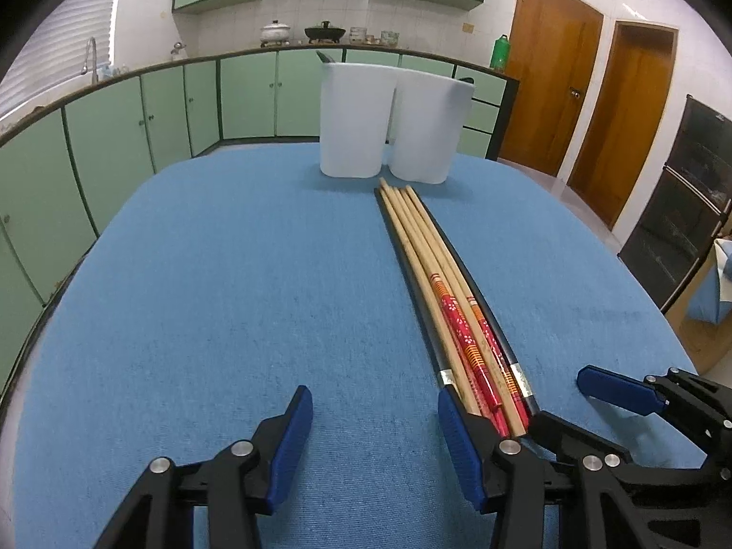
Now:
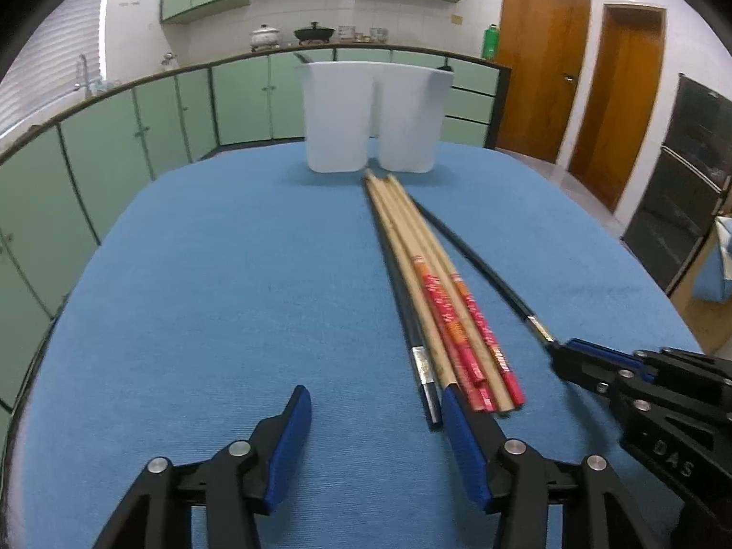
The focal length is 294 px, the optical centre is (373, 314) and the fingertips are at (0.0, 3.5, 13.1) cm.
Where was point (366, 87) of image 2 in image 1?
[387, 94]
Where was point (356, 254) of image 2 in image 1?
[370, 266]
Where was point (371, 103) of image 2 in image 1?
[390, 109]
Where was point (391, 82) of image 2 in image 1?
[413, 90]
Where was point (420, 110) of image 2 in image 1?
[440, 121]
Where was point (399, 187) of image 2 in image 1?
[415, 199]
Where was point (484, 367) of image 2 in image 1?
[500, 392]
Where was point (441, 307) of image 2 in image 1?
[460, 328]
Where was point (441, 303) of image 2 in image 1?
[460, 323]
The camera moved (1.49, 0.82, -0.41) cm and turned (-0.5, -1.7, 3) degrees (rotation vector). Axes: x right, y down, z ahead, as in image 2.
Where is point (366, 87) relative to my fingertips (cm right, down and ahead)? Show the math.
Match in image 1: (387, 94)
Lens distortion: too large to triangulate
Depth by eye ≈ 21.1 cm
Right of the camera ≈ -0.6 cm
Down from the camera ≈ -20.8 cm
Offset = (right, down, depth) - fingertips = (-0.6, -20.8, 21.1) - (0.0, 3.5, 13.1) = (-0.6, -24.3, 8.0) cm
Between the fingers? no
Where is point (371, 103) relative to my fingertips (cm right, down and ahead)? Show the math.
Match in image 1: (390, 109)
Lens distortion: too large to triangulate
Depth by eye ≈ 22.7 cm
Right of the camera ≈ -0.2 cm
Down from the camera ≈ -20.1 cm
Offset = (right, down, depth) - fingertips = (-0.2, -20.1, 22.7) - (0.0, 3.5, 13.1) = (-0.2, -23.6, 9.6) cm
Between the fingers? no
